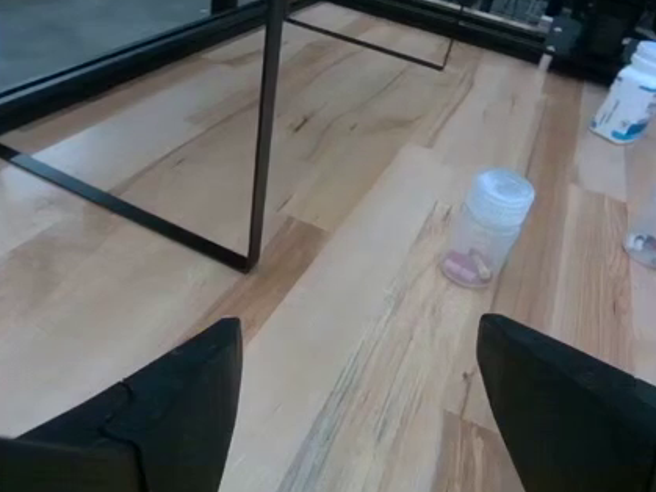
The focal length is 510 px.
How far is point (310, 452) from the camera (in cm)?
20.0
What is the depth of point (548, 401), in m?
0.079
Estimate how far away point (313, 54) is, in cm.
54.2
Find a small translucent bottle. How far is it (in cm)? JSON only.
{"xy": [493, 209], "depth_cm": 26.0}
